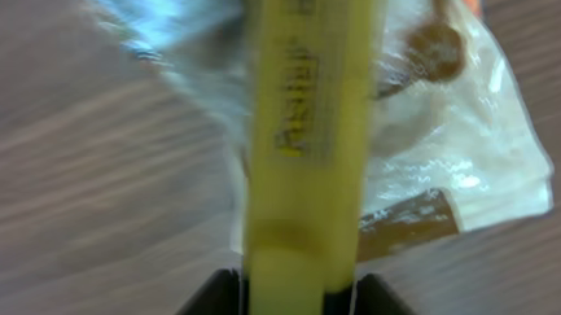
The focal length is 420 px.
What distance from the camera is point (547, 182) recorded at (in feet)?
0.76

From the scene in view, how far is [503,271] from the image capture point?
270 millimetres

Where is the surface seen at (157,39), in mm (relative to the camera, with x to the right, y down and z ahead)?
(-45, -43, 155)

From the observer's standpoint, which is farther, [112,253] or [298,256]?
[112,253]

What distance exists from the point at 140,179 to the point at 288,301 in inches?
6.26

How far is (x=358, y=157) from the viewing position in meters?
0.08

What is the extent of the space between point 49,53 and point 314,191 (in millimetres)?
161

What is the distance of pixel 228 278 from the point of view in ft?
0.29

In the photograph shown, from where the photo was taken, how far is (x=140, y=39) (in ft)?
0.52

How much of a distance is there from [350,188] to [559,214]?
230 mm

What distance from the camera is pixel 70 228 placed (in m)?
0.24

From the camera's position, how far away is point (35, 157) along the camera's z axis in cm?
21.4

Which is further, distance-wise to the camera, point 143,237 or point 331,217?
point 143,237

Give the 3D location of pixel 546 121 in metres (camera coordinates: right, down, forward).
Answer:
(0.140, -0.019, 0.213)

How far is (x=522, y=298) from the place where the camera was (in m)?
0.28

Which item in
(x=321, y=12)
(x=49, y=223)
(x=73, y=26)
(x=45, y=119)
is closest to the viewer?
(x=321, y=12)

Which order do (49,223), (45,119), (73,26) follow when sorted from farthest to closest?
(49,223)
(45,119)
(73,26)

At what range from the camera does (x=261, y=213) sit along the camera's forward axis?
0.08m

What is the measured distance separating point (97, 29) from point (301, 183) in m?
0.14

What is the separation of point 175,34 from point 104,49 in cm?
5.4

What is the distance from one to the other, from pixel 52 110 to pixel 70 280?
0.365 ft

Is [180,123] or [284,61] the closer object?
[284,61]

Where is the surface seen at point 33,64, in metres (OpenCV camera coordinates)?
(-0.109, -0.041, 0.189)
